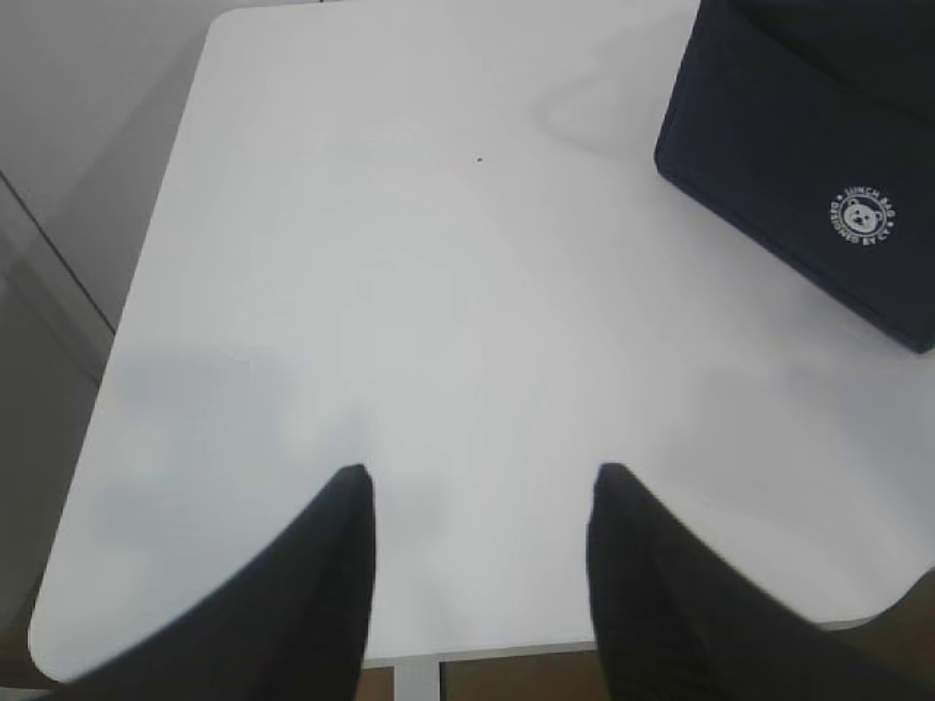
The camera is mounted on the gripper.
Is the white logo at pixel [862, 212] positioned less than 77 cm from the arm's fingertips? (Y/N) Y
